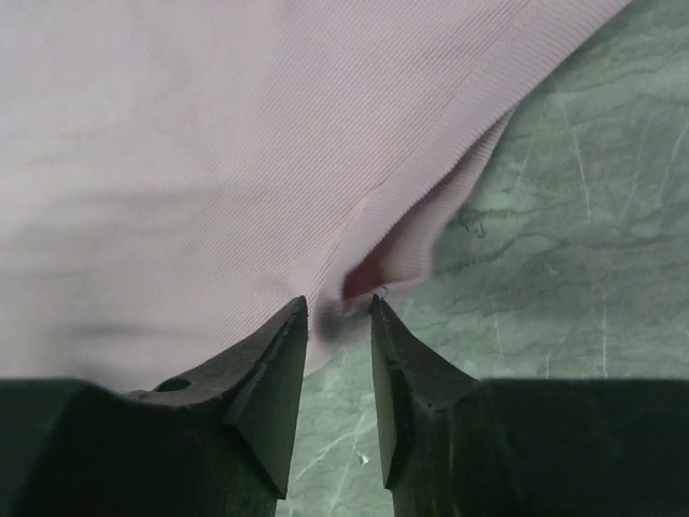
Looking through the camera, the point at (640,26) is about 0.142 metres away.
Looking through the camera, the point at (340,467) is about 0.228 metres away.
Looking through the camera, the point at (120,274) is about 0.222 metres away.
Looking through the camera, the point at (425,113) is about 0.165 metres away.
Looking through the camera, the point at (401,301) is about 0.191 metres away.
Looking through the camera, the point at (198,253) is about 0.207 metres away.
